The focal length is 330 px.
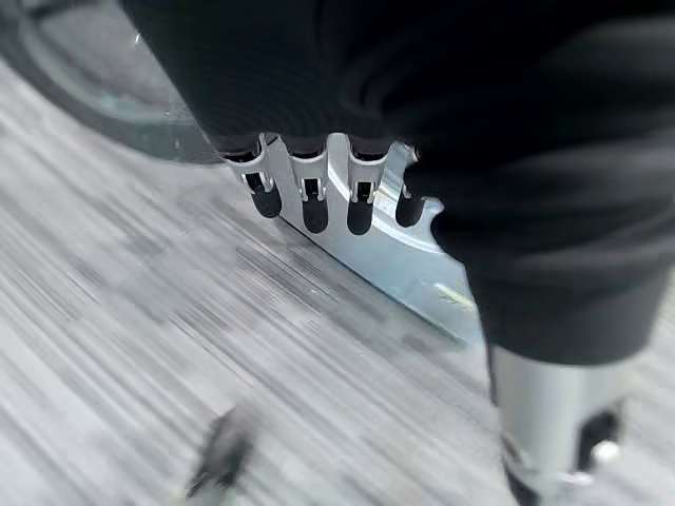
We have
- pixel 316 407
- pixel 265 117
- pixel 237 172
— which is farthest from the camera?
pixel 316 407

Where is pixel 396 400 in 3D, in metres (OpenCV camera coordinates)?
(0.089, 0.224, 0.572)

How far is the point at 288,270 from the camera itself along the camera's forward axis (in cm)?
65.3

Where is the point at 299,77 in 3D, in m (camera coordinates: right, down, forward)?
(-0.010, -0.040, 0.069)

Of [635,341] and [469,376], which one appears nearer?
[635,341]

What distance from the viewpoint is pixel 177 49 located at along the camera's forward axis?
2.52 inches

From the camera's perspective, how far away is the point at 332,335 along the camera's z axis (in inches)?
23.97

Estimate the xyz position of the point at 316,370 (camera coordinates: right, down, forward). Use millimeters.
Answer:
(-49, 174, 577)

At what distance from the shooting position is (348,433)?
53.8cm

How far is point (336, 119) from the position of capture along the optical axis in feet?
0.27

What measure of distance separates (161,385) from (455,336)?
0.52 metres

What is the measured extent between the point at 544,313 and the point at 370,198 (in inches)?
4.59

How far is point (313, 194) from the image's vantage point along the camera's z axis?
0.584 ft

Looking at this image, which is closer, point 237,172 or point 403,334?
point 237,172

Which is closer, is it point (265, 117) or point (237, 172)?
point (265, 117)

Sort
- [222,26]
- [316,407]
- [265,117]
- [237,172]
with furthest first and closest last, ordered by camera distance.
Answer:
[316,407], [237,172], [265,117], [222,26]

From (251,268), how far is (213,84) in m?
0.59

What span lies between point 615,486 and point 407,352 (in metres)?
0.42

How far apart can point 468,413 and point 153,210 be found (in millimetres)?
711

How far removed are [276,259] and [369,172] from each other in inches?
21.07

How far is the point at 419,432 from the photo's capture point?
1.815 feet

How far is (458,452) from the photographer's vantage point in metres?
0.55

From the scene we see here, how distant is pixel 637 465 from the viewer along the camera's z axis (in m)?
0.59
